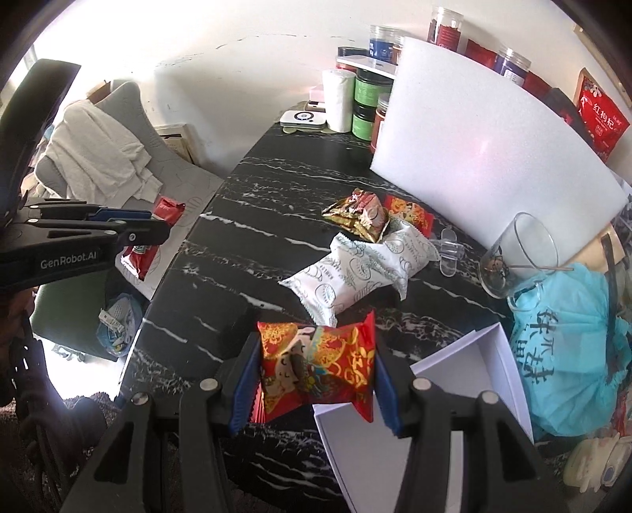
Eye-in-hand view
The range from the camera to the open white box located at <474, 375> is 9.0 in.
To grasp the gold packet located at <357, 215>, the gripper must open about 2.9 in.
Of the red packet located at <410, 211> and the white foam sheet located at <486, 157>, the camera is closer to the white foam sheet.
